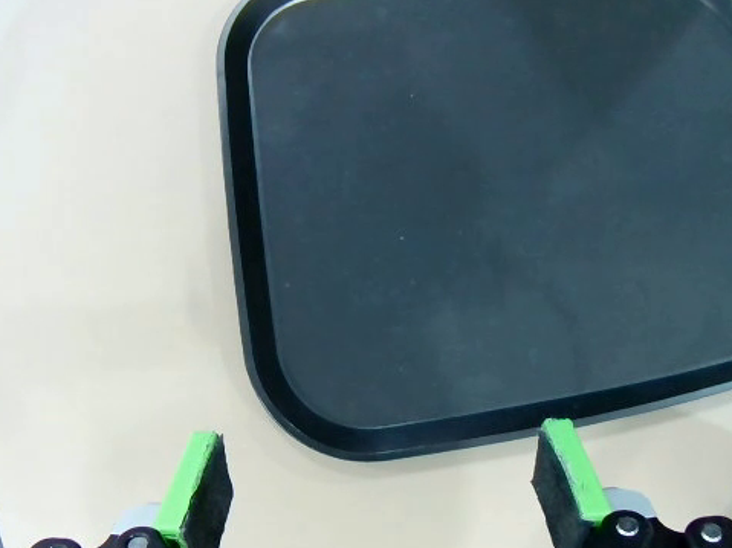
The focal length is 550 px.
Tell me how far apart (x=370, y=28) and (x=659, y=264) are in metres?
0.20

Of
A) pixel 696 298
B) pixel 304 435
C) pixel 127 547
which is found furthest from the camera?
pixel 696 298

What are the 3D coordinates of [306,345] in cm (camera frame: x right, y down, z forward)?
(-2.9, 3.5, 26.6)

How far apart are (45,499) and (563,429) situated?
0.916ft

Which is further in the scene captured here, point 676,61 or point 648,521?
point 676,61

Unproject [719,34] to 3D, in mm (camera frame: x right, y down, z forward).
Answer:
(232, -161, 290)

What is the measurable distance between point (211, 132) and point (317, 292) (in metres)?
0.10

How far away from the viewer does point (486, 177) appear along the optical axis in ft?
0.90

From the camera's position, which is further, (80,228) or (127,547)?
(80,228)

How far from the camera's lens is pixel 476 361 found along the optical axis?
0.27 metres

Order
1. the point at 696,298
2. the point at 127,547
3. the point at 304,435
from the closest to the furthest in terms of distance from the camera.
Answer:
the point at 127,547, the point at 304,435, the point at 696,298

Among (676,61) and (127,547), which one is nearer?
(127,547)

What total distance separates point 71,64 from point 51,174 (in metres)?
0.07

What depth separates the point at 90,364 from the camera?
0.27m

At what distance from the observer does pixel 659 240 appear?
0.898ft

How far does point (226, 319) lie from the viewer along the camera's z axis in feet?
0.88

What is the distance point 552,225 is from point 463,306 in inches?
2.49

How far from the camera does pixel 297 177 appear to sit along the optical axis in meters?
0.27

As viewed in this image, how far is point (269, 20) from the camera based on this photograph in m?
0.28

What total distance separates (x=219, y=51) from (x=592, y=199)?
21.1 cm

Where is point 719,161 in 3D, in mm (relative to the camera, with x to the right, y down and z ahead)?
(210, -69, 280)

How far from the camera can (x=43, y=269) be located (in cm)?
27.0

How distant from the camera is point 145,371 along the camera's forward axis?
0.27 m
